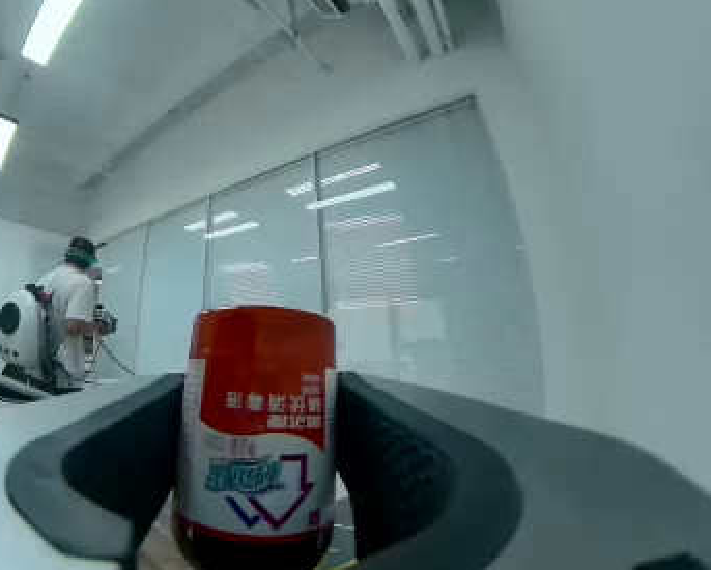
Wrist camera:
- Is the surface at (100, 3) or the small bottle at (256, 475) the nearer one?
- The small bottle at (256, 475)
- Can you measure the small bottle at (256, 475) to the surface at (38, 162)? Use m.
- 5.192 m
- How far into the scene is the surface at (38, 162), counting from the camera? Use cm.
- 262.6 cm
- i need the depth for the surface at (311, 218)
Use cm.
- 200.3 cm
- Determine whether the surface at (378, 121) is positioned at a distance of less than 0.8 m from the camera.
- No
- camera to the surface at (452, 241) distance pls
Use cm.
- 163.5 cm
